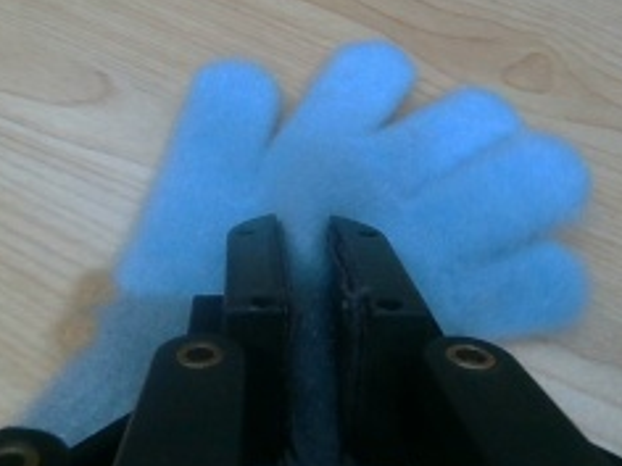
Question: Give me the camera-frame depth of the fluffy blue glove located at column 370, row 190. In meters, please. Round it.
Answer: About 0.11 m from the camera.

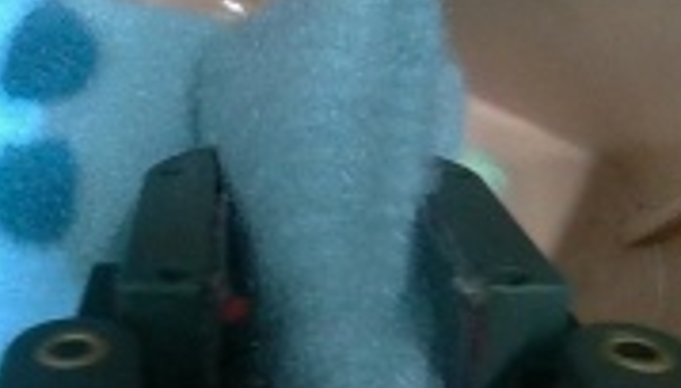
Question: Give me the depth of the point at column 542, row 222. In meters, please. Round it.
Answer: About 0.16 m from the camera.

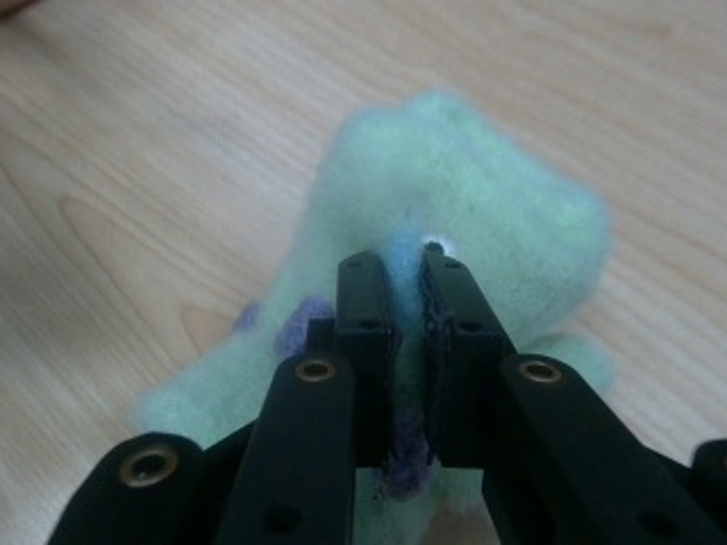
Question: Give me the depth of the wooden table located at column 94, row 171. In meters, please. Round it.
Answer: About 0.16 m from the camera.

